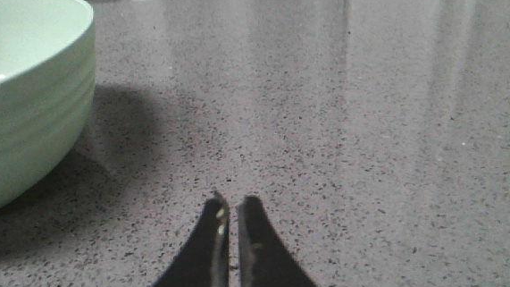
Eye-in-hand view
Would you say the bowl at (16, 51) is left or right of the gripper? left
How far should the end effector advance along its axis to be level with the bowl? roughly 23.6 cm
